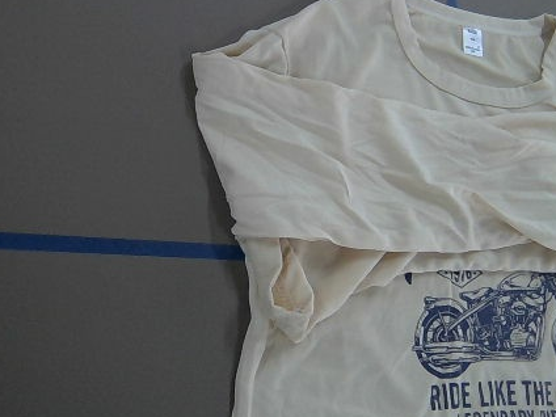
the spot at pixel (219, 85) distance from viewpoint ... 418 mm
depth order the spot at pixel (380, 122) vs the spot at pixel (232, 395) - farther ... The spot at pixel (380, 122)
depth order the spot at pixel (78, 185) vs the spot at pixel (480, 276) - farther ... The spot at pixel (480, 276)
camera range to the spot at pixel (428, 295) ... 446 mm
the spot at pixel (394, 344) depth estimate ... 427 mm
